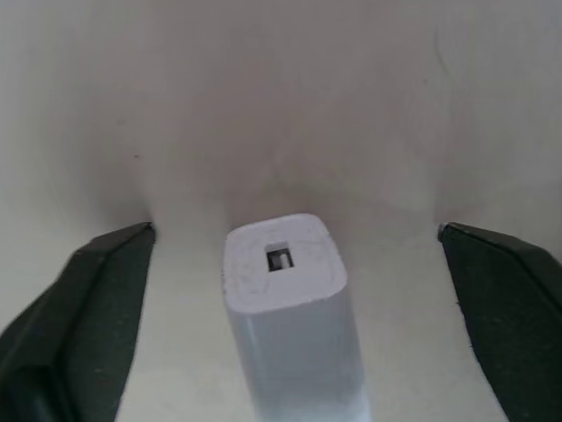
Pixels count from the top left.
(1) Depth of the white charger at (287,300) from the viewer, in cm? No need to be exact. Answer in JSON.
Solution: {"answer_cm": 8}
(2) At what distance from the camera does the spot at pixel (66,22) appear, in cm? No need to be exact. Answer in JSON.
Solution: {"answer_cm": 8}
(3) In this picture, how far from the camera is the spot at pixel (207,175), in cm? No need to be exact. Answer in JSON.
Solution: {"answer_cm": 10}
